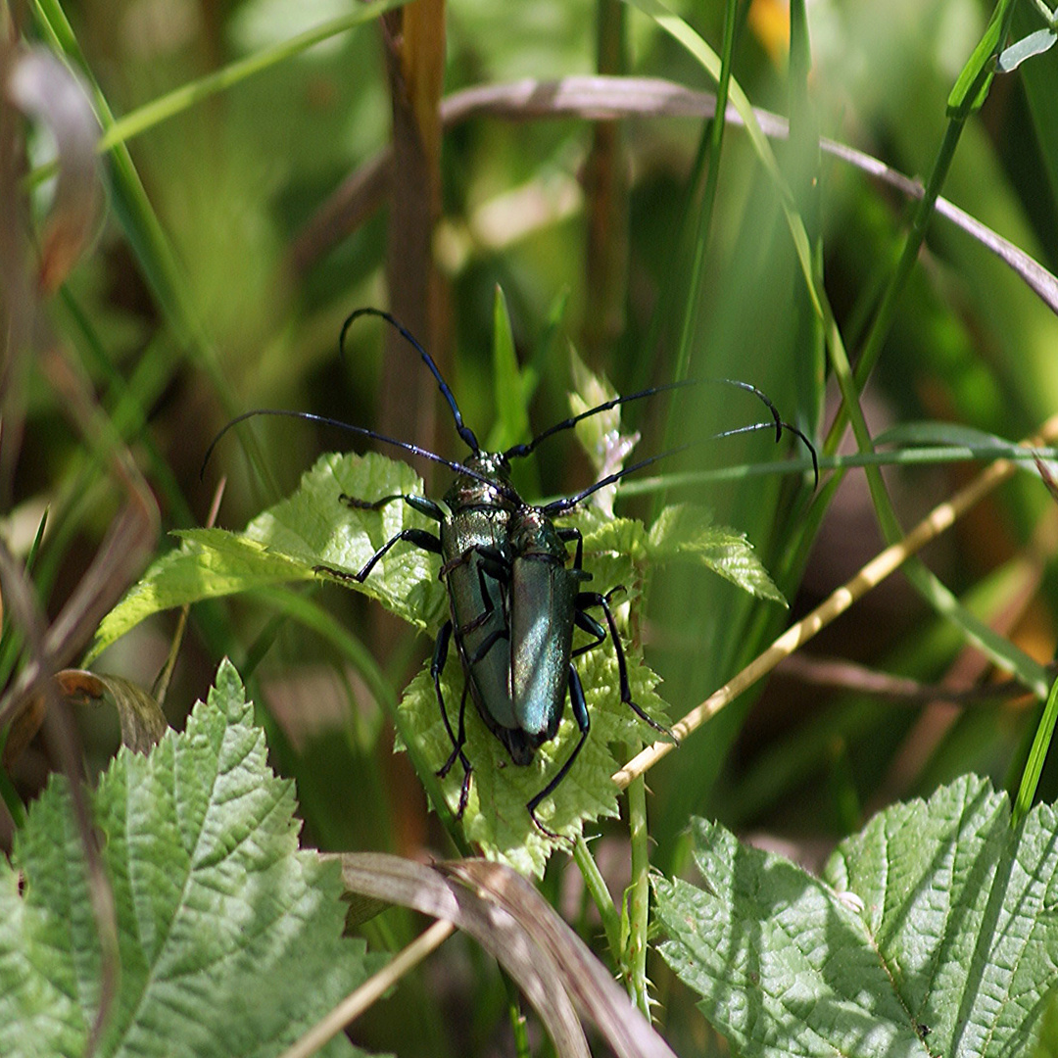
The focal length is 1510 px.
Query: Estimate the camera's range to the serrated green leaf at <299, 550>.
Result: 0.127 m.
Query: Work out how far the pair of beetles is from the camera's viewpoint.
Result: 0.132 m.
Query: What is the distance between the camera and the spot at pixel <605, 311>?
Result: 0.177 m.
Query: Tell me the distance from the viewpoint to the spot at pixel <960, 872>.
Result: 0.116 m.
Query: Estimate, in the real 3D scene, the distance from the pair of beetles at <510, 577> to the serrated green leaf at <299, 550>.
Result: 0.019 m.
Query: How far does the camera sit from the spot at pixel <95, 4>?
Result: 0.192 m.
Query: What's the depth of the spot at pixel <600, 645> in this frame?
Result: 0.130 m.
